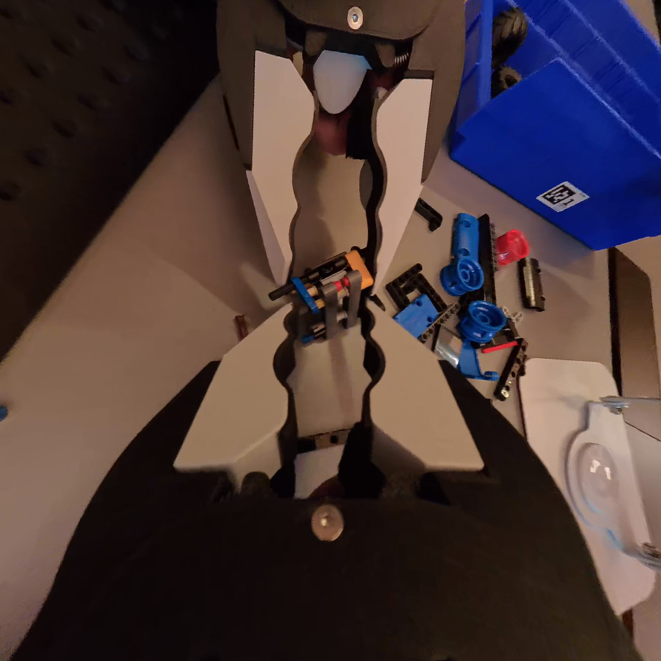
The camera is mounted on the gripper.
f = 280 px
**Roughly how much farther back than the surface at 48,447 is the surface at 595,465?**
0.139 m

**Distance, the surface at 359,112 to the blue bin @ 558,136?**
0.219 m

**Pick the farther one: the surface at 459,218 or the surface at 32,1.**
the surface at 459,218

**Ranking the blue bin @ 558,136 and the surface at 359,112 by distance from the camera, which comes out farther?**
the blue bin @ 558,136

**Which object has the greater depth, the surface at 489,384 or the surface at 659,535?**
the surface at 659,535

